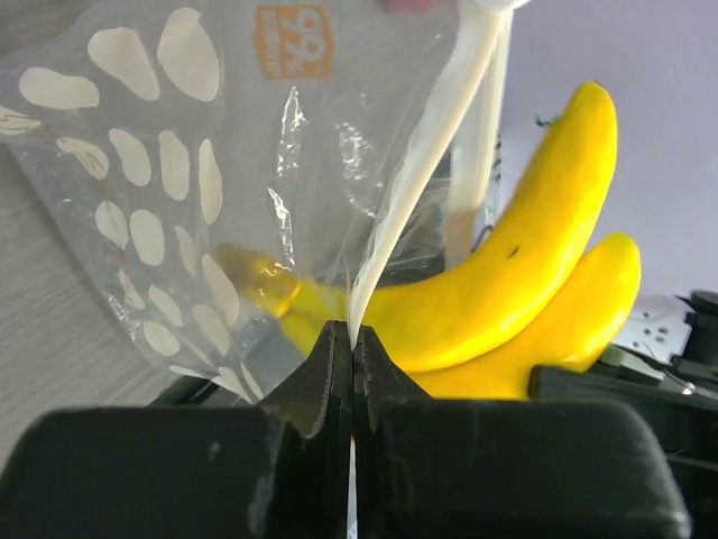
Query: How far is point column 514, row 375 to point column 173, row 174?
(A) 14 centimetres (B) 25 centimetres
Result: (B) 25 centimetres
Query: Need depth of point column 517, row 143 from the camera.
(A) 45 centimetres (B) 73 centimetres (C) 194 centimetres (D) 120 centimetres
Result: (B) 73 centimetres
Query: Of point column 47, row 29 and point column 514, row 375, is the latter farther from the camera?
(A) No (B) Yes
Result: (A) No
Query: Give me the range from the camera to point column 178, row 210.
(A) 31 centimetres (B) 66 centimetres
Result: (A) 31 centimetres
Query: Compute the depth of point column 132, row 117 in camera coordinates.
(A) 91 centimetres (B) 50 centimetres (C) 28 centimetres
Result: (C) 28 centimetres
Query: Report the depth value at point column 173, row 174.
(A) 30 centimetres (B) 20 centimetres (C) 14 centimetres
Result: (A) 30 centimetres
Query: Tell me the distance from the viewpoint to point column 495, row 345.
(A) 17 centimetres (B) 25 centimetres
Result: (A) 17 centimetres
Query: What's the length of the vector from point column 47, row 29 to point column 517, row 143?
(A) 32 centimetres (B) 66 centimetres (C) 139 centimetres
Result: (B) 66 centimetres
